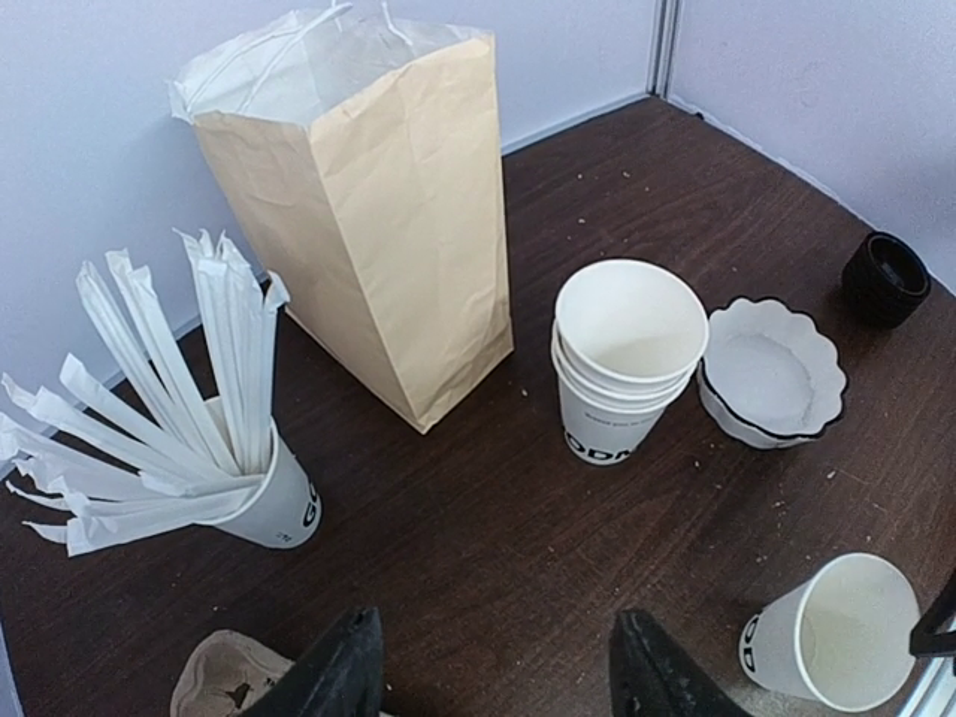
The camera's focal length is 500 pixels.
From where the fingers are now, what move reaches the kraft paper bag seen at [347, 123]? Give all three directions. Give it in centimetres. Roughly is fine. left: 6 cm, up: 10 cm, forward: 15 cm
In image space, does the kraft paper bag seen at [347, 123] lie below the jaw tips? no
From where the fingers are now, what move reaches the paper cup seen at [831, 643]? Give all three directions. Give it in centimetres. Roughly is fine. right: 23 cm, down: 19 cm, forward: 10 cm
